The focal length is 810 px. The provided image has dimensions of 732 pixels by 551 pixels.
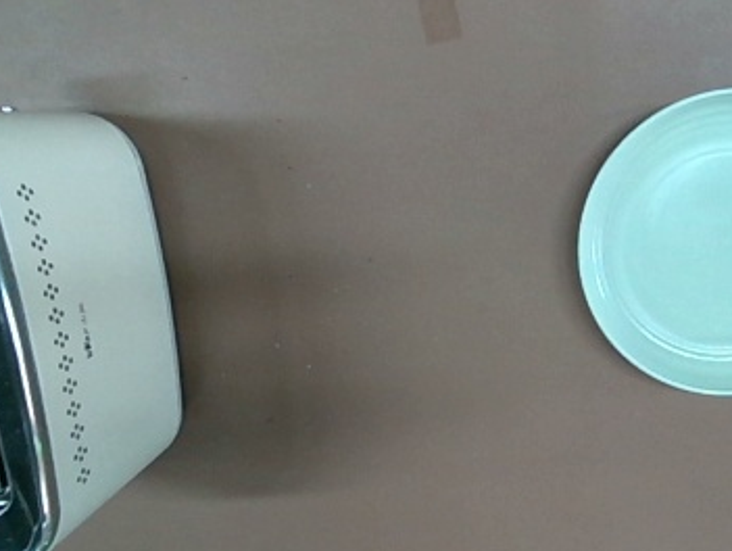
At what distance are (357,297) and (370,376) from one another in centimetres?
5.8

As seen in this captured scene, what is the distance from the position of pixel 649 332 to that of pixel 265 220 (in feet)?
0.90

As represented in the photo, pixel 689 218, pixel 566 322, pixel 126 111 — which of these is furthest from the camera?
pixel 126 111

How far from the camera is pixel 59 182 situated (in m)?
0.47

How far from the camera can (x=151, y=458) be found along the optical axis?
1.876ft

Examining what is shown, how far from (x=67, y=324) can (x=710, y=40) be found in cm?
41.7

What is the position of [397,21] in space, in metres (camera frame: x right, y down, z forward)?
(0.022, -0.164, 0.531)

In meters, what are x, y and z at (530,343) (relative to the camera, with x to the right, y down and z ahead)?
(0.115, 0.047, 0.552)

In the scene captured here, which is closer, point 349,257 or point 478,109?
point 478,109

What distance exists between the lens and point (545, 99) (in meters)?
0.52

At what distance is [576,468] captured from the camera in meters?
0.56

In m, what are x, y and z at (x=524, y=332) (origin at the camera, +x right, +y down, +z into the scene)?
(0.110, 0.040, 0.551)

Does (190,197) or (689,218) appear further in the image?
(190,197)

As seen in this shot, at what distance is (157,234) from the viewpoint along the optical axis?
0.58 m

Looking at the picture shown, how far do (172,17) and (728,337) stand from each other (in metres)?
0.43

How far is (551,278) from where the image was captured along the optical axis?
54.1 cm

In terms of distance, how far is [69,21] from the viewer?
0.58 m

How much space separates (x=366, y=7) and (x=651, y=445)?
356 millimetres

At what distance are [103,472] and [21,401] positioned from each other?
0.08 m

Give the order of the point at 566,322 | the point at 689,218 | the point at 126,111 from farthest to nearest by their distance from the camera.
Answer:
the point at 126,111, the point at 566,322, the point at 689,218

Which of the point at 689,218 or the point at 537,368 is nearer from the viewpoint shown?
the point at 689,218

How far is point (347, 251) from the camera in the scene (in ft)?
1.86

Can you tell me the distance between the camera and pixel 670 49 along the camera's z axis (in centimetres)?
49.8
